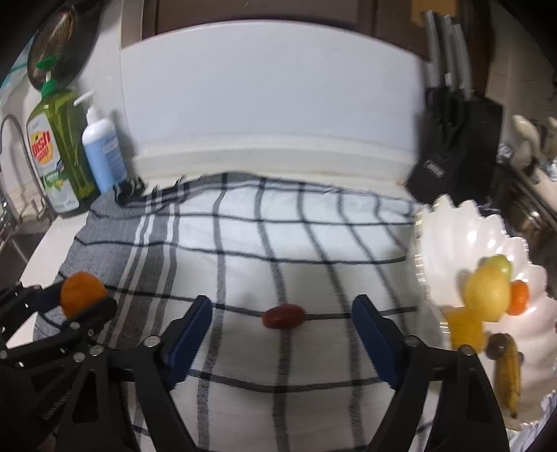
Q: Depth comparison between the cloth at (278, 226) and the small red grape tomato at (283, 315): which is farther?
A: the cloth
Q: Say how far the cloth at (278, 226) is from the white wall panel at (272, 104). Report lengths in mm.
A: 191 millimeters
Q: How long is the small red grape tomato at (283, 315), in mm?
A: 35 millimeters
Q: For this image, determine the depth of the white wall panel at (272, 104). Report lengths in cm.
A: 27.7 centimeters
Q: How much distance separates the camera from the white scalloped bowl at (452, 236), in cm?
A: 21.1 centimeters
